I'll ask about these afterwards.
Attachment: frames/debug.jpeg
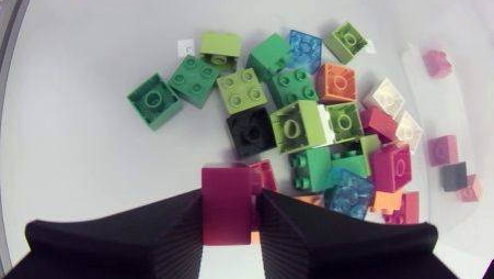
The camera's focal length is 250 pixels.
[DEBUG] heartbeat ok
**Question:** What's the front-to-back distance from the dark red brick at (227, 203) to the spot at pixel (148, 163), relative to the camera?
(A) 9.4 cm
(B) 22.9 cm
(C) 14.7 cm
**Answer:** A

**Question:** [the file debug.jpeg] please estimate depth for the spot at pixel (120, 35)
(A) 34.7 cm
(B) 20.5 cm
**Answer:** B

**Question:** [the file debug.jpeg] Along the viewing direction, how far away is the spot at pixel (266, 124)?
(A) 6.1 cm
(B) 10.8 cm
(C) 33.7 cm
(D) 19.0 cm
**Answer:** D

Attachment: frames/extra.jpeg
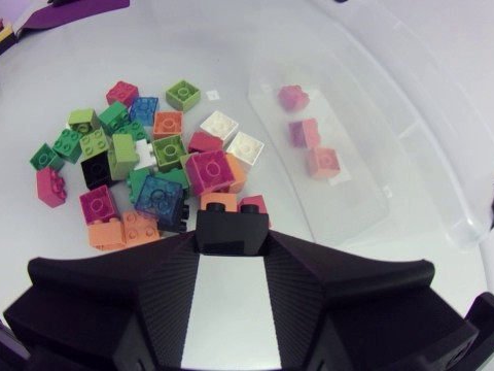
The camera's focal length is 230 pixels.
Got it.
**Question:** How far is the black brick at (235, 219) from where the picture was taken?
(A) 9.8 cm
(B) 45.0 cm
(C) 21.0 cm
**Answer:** A

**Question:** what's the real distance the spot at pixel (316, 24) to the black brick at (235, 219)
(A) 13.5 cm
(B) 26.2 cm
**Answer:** A

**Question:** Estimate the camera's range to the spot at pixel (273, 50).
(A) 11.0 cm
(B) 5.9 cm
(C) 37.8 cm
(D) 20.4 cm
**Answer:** D

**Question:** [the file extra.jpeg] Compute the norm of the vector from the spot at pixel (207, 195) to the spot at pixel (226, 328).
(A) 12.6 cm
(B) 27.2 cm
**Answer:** A

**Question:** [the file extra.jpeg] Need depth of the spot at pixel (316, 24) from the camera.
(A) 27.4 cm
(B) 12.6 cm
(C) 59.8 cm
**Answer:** B

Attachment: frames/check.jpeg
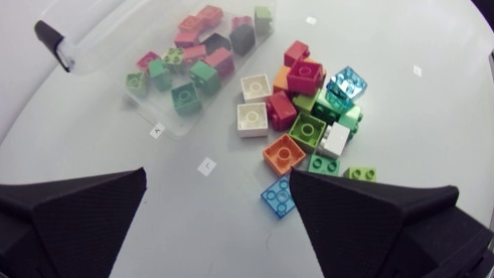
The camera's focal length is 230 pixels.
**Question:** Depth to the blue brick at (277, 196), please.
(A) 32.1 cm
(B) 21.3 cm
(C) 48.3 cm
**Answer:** B

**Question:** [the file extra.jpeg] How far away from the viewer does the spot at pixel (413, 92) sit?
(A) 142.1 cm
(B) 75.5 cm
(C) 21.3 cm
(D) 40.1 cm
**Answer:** C

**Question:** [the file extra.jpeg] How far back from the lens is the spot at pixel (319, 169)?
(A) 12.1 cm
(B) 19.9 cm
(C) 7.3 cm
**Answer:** B

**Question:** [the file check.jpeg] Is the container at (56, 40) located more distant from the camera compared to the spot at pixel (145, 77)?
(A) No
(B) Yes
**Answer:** A

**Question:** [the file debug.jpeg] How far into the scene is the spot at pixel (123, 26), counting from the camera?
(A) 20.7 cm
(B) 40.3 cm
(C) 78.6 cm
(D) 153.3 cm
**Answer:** A

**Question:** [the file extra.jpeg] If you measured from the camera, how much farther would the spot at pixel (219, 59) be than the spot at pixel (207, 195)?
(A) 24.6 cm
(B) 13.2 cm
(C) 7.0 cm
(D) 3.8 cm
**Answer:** B

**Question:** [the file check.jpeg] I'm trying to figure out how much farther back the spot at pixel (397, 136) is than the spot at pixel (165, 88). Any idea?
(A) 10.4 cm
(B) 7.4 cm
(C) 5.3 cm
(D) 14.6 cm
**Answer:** C

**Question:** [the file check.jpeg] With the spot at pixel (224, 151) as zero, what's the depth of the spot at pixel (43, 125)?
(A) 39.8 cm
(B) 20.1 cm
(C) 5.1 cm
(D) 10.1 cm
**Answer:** C

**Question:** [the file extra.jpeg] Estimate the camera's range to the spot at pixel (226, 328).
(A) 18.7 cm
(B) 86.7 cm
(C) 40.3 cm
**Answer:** A

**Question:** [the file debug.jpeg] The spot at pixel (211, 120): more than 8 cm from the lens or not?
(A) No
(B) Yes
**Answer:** B

